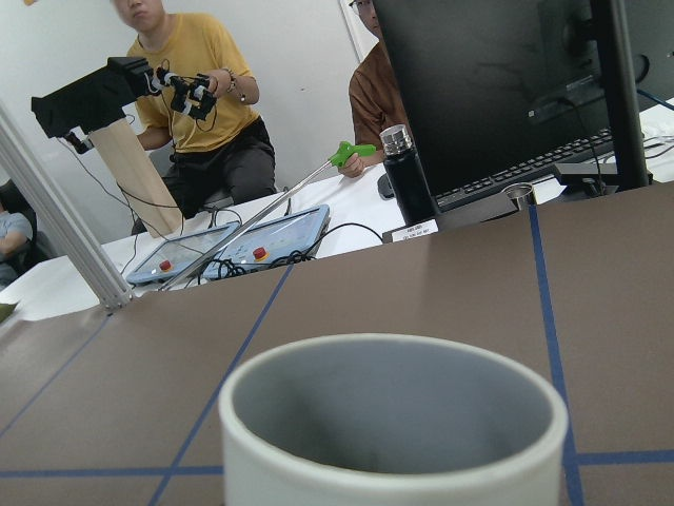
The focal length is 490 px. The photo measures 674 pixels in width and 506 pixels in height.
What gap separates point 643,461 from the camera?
34.6cm

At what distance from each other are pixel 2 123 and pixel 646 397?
973 millimetres

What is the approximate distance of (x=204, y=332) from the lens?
2.505ft

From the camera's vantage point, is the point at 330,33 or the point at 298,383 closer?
the point at 298,383

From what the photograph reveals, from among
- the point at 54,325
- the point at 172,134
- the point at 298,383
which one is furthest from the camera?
the point at 172,134

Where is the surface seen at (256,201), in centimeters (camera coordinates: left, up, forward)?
(27.1, 16.4, 161.2)

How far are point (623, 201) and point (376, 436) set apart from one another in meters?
0.595

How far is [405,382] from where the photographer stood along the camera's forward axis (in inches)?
6.14

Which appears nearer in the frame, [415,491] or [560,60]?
[415,491]

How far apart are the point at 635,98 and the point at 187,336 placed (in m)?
0.735

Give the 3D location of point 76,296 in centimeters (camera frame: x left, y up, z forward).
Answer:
(81.7, -14.1, 151.7)

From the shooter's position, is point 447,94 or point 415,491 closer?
point 415,491

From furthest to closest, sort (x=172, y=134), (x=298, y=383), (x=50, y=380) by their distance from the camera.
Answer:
(x=172, y=134)
(x=50, y=380)
(x=298, y=383)

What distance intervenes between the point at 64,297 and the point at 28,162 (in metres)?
0.842

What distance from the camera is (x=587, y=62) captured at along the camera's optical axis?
2.326 feet

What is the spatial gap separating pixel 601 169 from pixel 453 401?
0.792 metres

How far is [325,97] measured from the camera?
2.642m

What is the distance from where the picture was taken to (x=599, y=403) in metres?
0.399

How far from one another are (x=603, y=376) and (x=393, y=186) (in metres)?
0.547

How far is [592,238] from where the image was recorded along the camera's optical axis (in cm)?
58.6

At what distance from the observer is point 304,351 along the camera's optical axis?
0.499 feet

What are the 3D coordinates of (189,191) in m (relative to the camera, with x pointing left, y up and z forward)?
(0.596, 0.240, 1.944)

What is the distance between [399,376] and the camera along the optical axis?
15.6cm
